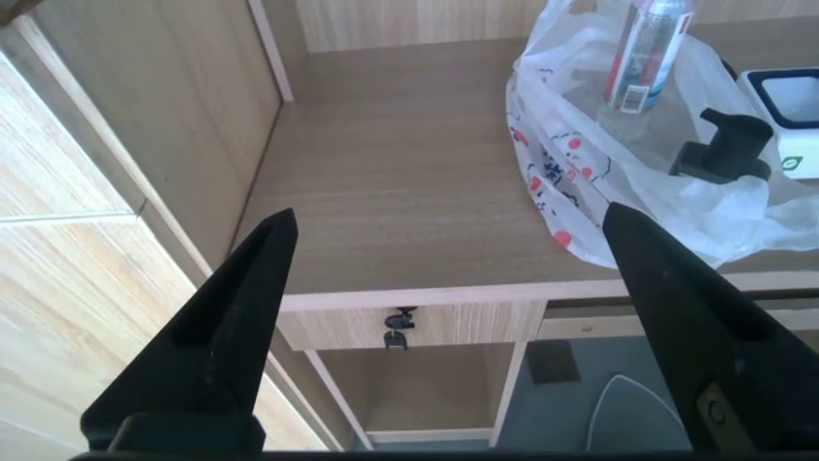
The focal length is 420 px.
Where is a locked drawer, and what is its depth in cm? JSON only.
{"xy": [488, 322], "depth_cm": 44.5}
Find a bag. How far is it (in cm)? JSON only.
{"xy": [593, 165], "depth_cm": 35.2}
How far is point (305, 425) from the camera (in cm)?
65.8
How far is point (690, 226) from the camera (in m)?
0.278
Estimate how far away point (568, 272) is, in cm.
37.4
